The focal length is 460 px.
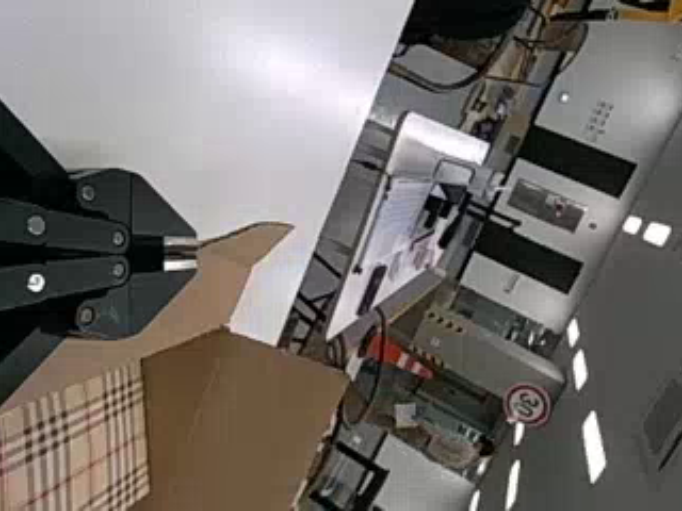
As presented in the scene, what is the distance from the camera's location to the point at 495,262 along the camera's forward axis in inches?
413.20

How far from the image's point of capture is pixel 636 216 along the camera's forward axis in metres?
8.412

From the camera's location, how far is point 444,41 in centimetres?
123.2

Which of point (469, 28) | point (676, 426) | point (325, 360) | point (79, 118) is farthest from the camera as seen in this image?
point (676, 426)

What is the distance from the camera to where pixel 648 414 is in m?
3.907

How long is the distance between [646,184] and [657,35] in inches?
114.65

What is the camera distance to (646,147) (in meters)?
8.774

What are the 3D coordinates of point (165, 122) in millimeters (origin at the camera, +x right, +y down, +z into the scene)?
(-107, -82, 292)

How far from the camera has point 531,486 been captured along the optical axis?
6469mm

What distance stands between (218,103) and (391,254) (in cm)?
103.1

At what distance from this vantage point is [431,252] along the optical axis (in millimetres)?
1790

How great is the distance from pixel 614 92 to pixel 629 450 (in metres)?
7.736

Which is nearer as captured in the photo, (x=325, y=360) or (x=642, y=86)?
(x=325, y=360)

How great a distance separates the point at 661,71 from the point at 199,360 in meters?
11.051

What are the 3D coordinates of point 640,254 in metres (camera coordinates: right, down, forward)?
(4.741, -0.016, 6.871)

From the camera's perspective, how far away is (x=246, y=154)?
14.80 inches

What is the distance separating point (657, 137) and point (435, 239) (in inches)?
383.78

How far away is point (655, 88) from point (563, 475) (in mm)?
7709

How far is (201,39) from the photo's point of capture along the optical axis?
284 millimetres

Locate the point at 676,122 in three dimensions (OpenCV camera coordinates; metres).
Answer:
(6.634, -2.642, 8.480)

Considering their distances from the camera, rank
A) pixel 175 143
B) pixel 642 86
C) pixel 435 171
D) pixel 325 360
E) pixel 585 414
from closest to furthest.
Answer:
pixel 175 143, pixel 435 171, pixel 325 360, pixel 585 414, pixel 642 86

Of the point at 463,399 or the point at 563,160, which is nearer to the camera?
the point at 563,160

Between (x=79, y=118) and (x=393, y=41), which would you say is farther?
(x=393, y=41)
